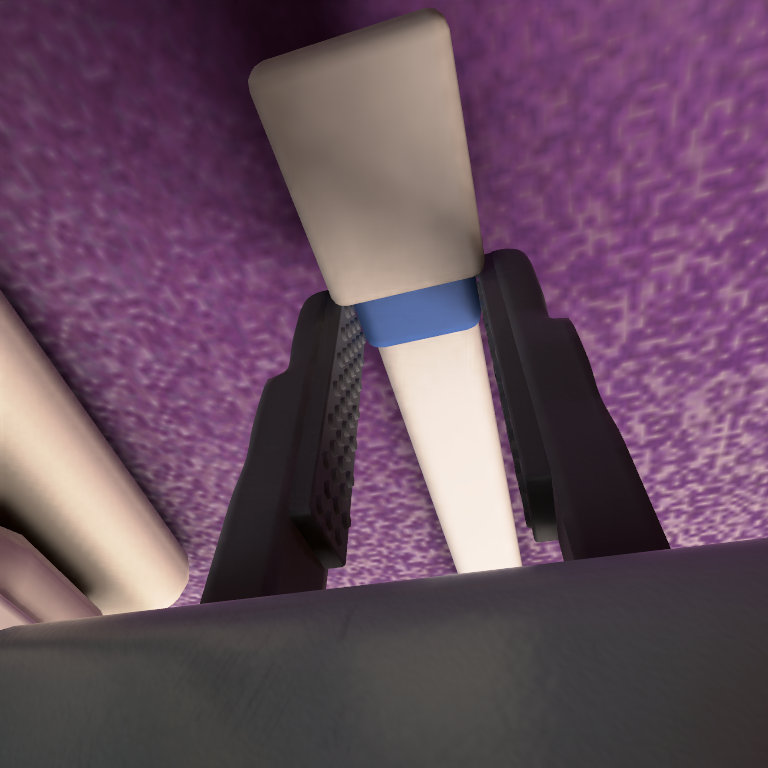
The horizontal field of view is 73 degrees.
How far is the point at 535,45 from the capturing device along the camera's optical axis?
0.104m

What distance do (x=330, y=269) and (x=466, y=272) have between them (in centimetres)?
2.6

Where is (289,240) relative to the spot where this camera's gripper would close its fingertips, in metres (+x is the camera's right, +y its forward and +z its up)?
(-0.032, 0.001, 0.007)

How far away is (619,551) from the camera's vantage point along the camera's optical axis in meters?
0.055

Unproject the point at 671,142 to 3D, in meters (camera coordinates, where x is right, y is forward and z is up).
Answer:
(0.064, 0.116, 0.054)

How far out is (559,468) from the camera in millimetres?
65

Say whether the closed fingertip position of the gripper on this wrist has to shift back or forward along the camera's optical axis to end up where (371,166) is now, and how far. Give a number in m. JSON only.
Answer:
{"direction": "back", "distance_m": 0.044}

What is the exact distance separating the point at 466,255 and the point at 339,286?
0.025 metres

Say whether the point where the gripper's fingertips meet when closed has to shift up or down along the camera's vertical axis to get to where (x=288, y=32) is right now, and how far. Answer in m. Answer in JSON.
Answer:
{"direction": "up", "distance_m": 0.040}

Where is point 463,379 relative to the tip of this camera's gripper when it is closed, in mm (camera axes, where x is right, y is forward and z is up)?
(13, 4, -29)

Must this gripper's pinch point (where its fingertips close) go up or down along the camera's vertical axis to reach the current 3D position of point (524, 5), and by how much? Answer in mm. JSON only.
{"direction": "up", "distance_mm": 43}

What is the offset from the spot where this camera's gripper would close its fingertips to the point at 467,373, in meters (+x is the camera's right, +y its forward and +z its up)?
(0.014, 0.002, -0.027)

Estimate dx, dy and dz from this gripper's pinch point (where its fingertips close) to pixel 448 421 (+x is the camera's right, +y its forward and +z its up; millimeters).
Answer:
(10, 14, -40)

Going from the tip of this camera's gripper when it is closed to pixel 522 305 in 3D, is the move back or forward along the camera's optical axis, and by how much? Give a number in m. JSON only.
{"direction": "back", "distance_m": 0.038}

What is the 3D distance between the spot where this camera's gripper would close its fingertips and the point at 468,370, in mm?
30

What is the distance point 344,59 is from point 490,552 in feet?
0.547

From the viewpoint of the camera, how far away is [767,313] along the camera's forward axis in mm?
145

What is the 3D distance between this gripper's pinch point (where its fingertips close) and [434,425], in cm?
4.5

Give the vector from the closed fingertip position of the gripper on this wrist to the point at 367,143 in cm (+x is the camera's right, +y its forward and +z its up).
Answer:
(-1.0, -4.6, 0.9)

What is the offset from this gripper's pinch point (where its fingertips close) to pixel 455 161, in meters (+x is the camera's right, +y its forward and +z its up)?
(0.004, -0.044, 0.007)
